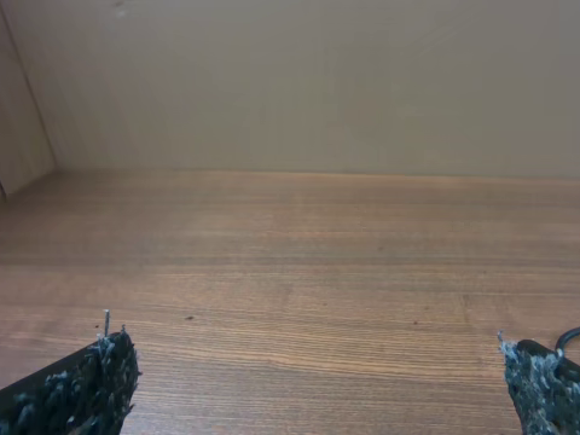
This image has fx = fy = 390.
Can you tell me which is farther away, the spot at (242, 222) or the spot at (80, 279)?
That's the spot at (242, 222).
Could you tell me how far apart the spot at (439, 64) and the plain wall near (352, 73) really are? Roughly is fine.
That's roughly 12 centimeters.
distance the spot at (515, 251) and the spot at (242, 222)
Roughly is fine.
It's about 32 centimeters.
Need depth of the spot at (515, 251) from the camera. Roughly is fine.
It's about 41 centimeters away.
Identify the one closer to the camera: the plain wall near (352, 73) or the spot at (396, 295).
Looks like the spot at (396, 295).
